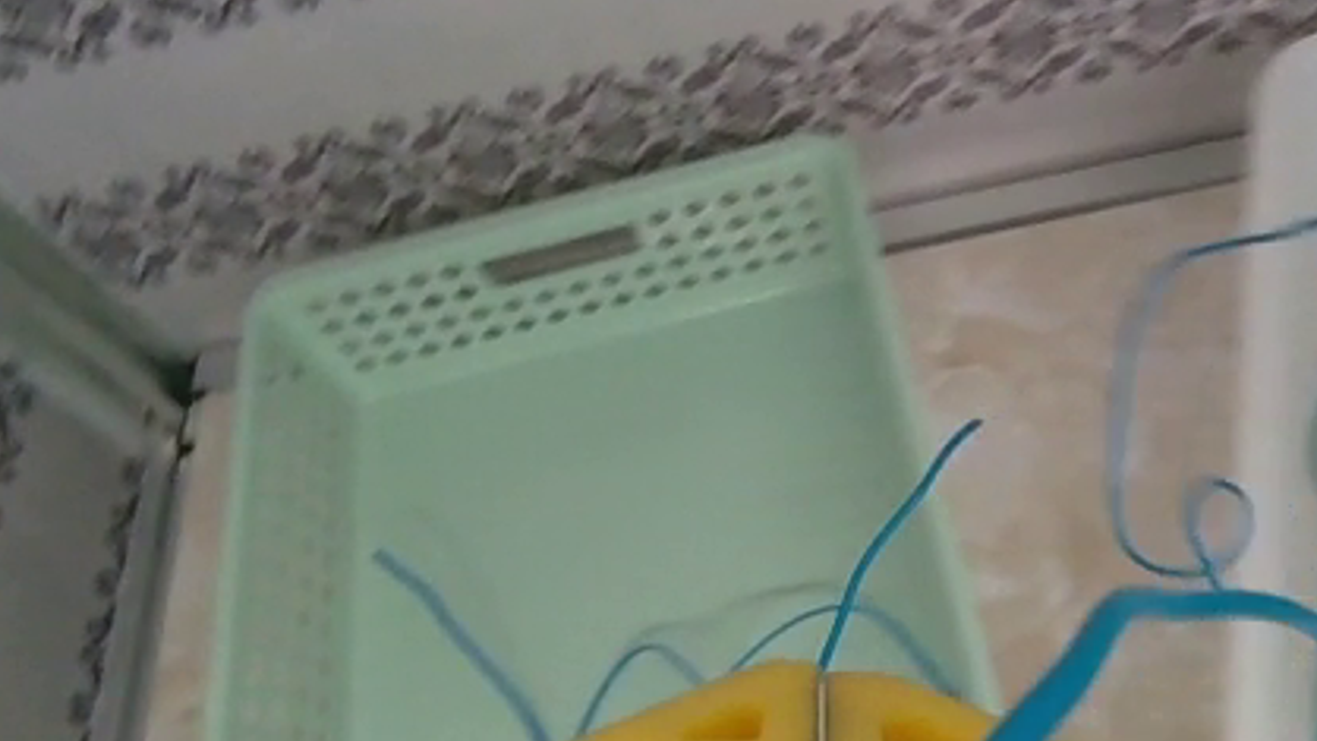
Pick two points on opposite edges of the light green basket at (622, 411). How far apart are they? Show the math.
Real size ≈ 20.2 cm
Edge pixels: (305, 271), (587, 689)
Apparent size = √((587 − 305)² + (689 − 271)²) = 504 px
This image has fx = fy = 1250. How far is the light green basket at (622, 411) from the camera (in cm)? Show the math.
Depth = focal length × real size / apparent size = 1250 × 20.2 / 504 = 50.1 cm
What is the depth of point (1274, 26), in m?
0.536
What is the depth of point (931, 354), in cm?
52.9
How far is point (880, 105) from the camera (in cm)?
54.4
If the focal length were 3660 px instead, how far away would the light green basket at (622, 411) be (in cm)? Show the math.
Depth = focal length × real size / apparent size = 3660 × 20.2 / 504 = 146.7 cm
